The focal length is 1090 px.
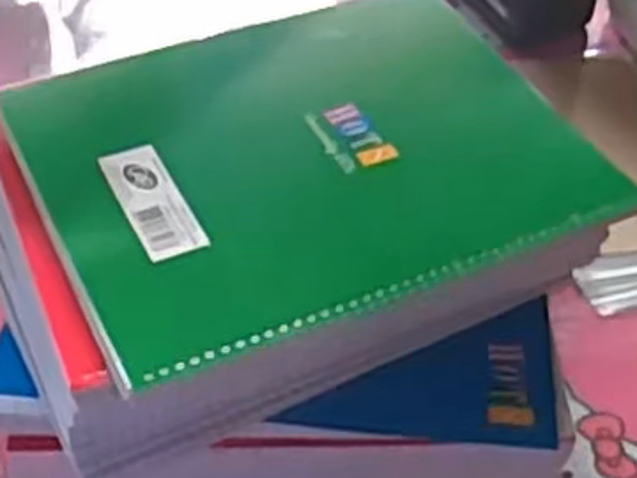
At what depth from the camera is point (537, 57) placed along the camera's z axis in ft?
2.821

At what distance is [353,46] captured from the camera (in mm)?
580

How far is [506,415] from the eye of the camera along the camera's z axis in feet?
1.555

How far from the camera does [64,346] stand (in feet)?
1.441

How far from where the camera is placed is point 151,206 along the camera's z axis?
490 mm

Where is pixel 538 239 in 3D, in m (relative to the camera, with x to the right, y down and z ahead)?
(0.097, 0.000, 0.483)

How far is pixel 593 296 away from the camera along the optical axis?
2.228ft

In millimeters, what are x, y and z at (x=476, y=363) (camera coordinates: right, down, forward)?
(71, 55, 491)

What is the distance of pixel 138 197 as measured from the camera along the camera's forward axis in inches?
19.40

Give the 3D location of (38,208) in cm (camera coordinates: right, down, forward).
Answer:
(-12.8, -1.4, 49.2)

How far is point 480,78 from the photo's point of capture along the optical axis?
561 millimetres

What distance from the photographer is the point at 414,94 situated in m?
0.560
